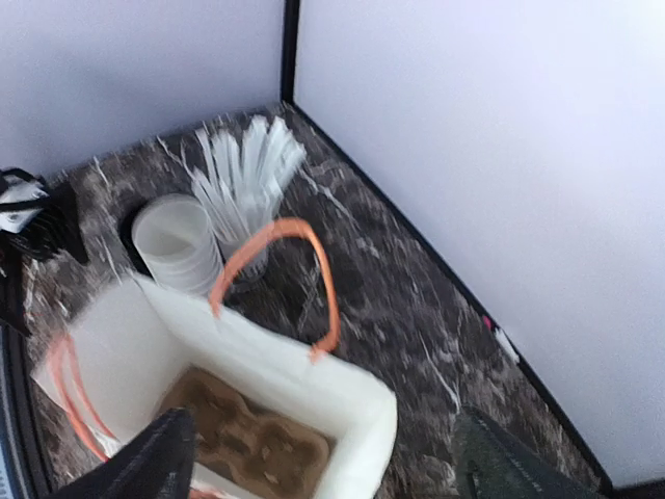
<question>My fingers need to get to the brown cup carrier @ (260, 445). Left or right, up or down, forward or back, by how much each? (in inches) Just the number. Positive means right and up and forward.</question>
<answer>-3.0, -11.4, 7.1</answer>
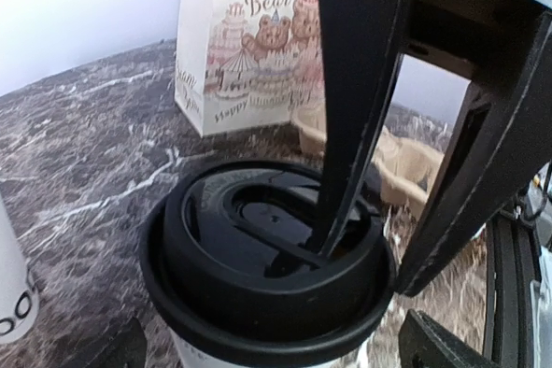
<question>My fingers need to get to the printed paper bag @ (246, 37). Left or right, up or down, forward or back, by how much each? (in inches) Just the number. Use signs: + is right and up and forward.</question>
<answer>-1.0, 3.3, 11.3</answer>
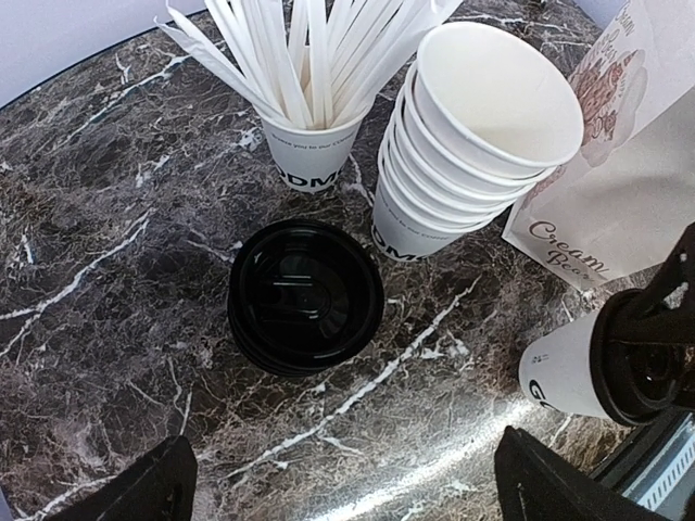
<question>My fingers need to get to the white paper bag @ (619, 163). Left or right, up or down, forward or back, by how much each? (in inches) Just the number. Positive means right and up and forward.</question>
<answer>7.1, 2.7, 5.4</answer>
